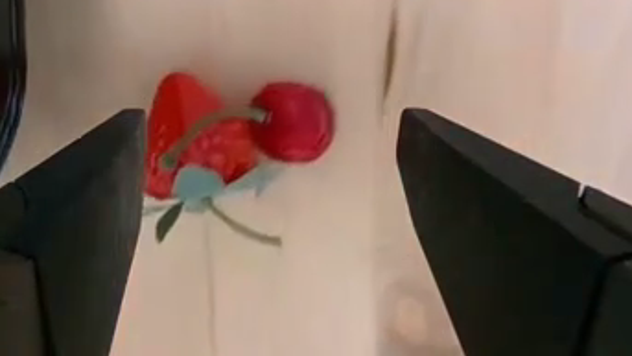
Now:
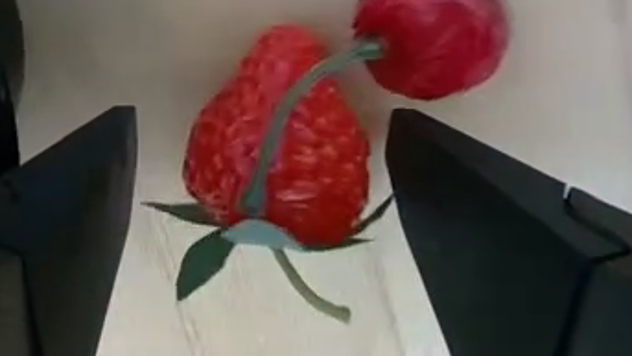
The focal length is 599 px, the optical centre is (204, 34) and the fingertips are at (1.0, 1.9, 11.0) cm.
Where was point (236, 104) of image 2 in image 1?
[165, 113]
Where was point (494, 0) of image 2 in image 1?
[328, 111]
